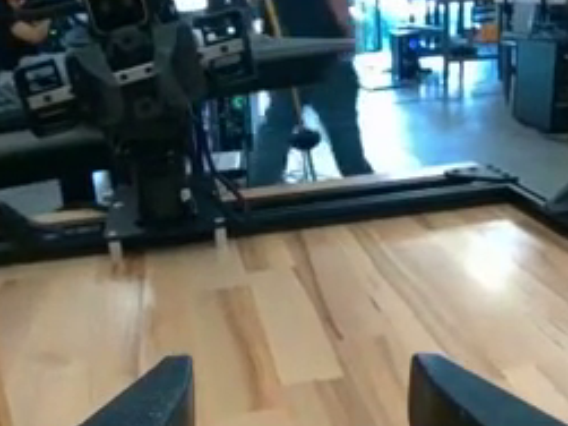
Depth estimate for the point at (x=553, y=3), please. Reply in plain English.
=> 4596 millimeters or so.
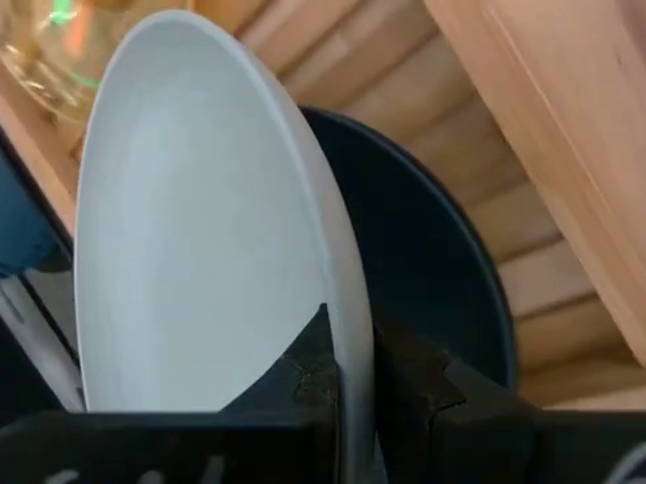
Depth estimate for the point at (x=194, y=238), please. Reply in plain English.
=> 172 millimeters or so.
